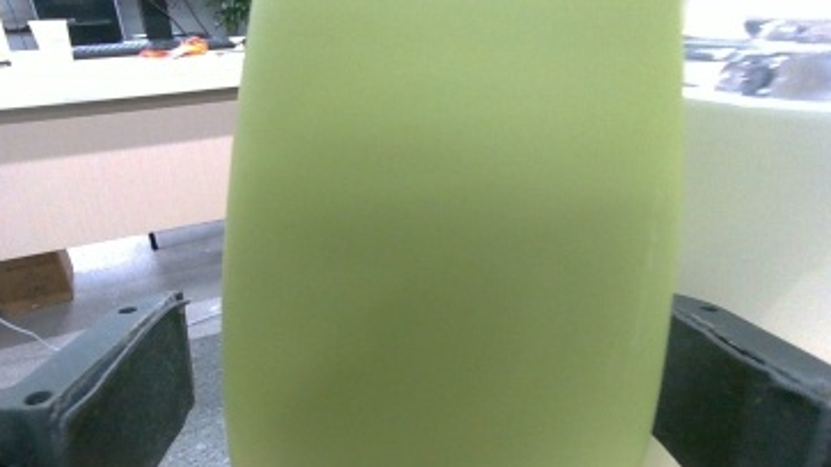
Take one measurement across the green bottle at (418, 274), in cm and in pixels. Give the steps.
Real size ≈ 5.7 cm
Opposite edges: (225, 274), (674, 274)
Size in the image = 674 - 225 = 449 px
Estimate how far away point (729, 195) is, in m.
0.089
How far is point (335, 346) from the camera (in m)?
0.061
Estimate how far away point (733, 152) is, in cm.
8.6
